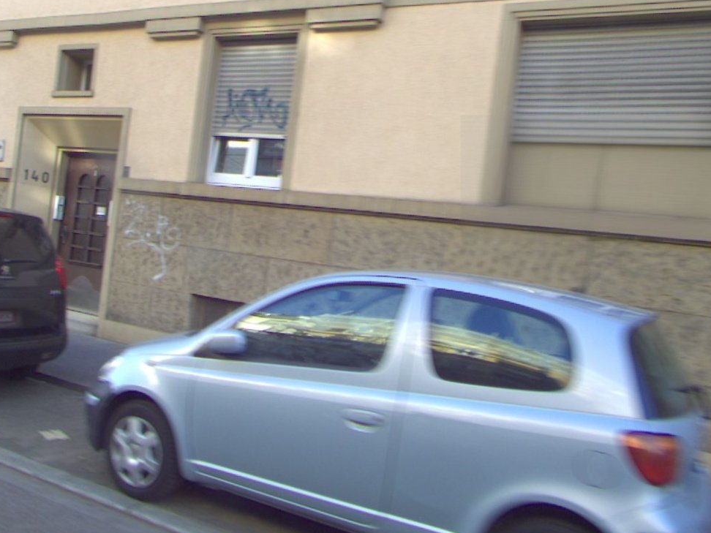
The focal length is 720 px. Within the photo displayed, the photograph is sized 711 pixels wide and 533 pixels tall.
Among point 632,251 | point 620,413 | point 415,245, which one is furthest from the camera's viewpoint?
point 415,245

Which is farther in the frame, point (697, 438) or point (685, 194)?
point (685, 194)

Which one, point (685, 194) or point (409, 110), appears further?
point (409, 110)

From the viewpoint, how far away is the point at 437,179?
7.24 metres

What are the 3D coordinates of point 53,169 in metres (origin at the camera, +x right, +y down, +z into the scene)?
(-4.40, -1.35, 10.13)

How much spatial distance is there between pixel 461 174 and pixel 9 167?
6741 millimetres

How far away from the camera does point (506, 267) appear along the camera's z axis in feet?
22.6

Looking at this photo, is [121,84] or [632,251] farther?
[121,84]

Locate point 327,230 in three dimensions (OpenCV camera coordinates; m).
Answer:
(-0.31, -0.37, 7.71)

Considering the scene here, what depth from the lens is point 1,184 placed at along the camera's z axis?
1004 centimetres

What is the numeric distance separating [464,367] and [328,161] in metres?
4.05

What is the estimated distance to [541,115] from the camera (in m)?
7.04

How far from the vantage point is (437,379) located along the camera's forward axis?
3445mm

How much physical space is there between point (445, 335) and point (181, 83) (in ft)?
20.3

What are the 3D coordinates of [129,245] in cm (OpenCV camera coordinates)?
(-288, -26, 892)

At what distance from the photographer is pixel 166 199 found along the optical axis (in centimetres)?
869

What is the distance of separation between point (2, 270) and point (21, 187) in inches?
191

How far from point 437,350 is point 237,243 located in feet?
16.1

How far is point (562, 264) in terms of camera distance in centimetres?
666

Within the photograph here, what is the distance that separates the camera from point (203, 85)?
338 inches

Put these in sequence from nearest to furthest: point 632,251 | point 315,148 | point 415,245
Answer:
point 632,251 < point 415,245 < point 315,148

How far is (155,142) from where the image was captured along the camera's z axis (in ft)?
29.1

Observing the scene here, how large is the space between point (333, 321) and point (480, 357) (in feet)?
3.05
